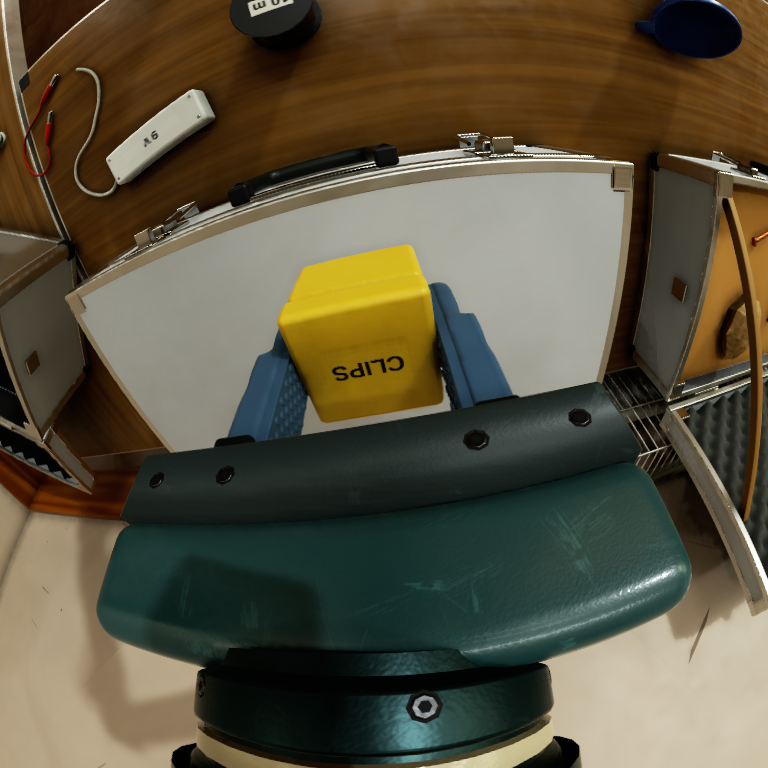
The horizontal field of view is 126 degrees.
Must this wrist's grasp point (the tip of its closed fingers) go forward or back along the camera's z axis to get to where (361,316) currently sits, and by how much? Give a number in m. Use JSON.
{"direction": "back", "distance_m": 0.042}

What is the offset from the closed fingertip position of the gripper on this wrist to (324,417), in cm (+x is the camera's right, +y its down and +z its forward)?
(-1.6, 4.3, -1.4)

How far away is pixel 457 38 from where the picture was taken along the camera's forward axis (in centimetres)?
21.1

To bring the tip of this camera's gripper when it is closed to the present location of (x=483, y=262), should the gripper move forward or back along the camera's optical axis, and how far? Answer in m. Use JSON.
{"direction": "forward", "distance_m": 0.065}

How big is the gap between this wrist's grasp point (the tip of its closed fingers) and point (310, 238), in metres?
0.088

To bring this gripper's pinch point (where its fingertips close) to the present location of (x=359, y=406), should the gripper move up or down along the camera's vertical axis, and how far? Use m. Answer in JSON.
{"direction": "down", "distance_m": 0.038}

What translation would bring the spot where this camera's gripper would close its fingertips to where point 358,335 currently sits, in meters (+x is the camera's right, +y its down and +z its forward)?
(-0.001, 0.014, -0.038)

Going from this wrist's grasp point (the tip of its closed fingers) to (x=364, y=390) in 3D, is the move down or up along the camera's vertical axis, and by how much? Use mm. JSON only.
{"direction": "down", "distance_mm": 32}

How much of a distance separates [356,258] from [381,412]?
63mm

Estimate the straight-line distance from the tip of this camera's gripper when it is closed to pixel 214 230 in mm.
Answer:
129

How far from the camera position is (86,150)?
0.236m

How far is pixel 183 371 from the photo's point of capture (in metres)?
0.261

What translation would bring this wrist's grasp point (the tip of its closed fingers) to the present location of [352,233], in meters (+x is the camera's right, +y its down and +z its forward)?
(-0.012, -0.063, 0.050)

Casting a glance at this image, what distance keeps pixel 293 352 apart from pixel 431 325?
0.047 metres

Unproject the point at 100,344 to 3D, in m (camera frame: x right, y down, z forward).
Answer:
(-0.252, -0.035, 0.237)

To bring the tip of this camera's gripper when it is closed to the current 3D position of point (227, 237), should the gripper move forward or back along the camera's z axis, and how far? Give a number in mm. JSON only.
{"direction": "forward", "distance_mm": 45}

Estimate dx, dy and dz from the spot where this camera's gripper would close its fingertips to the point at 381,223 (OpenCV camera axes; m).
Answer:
(0.006, -0.068, 0.047)

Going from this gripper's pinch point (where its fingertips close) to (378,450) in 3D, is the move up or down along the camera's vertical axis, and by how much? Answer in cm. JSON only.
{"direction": "down", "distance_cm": 4.2}

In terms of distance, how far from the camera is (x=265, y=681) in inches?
1.14

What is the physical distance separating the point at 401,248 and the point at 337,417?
2.88 inches
